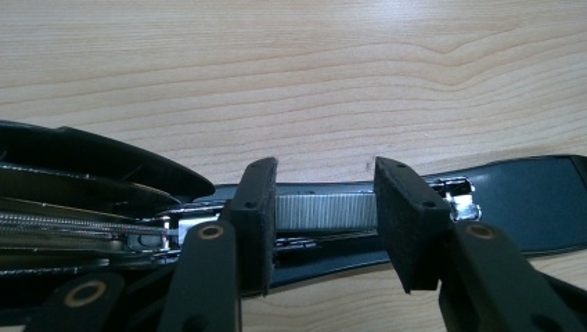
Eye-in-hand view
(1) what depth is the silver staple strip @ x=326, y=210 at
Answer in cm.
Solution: ~9.4 centimetres
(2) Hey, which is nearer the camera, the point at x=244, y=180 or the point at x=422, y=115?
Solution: the point at x=244, y=180
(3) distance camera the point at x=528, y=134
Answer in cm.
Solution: ~18.1 centimetres
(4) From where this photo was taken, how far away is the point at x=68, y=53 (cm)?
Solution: ~18.3 centimetres
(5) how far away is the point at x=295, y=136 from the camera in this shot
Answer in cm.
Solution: ~17.3 centimetres
